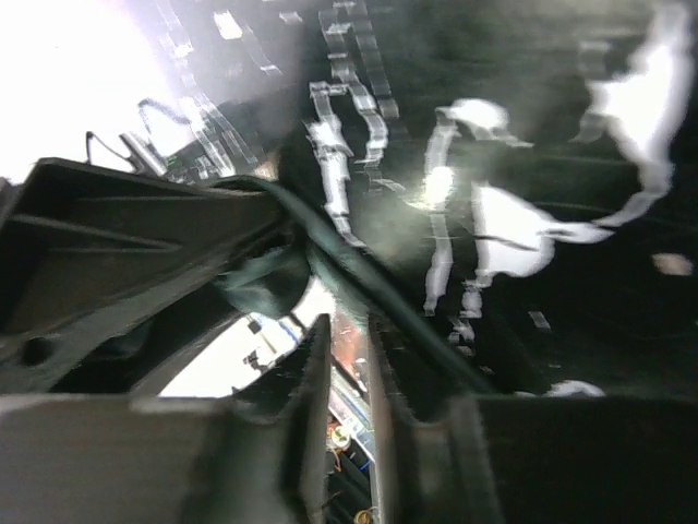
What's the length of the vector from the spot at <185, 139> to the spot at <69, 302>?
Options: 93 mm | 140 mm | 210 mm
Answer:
140 mm
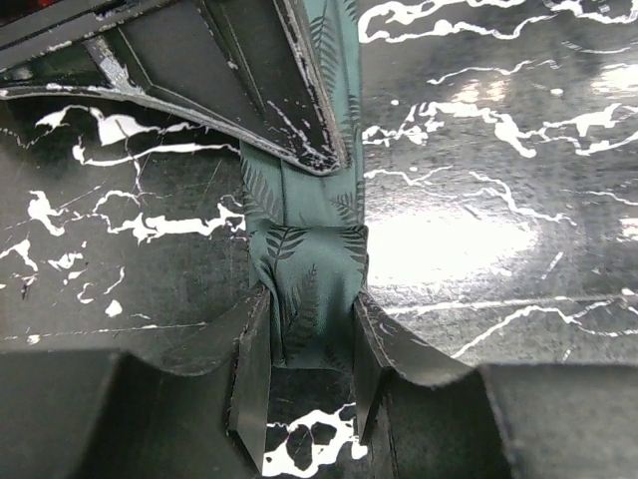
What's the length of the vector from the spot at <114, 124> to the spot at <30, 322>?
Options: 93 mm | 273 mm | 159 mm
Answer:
93 mm
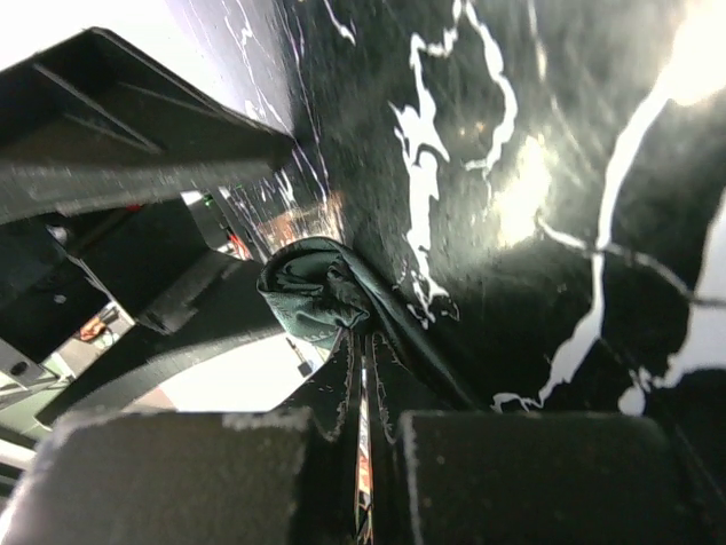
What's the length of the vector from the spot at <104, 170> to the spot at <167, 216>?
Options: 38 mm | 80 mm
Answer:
80 mm
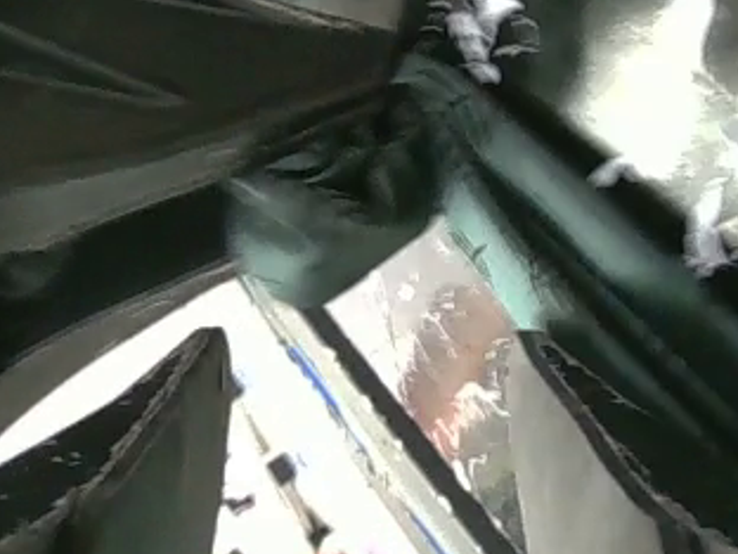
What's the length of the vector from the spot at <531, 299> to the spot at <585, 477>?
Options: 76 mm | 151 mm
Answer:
76 mm
